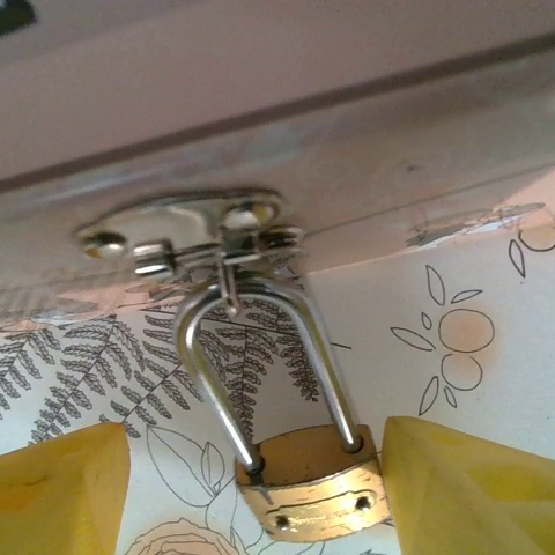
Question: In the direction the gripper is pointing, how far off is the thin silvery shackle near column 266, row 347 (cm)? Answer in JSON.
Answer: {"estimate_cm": 3.0}

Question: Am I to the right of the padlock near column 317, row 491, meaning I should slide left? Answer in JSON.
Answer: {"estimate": false}

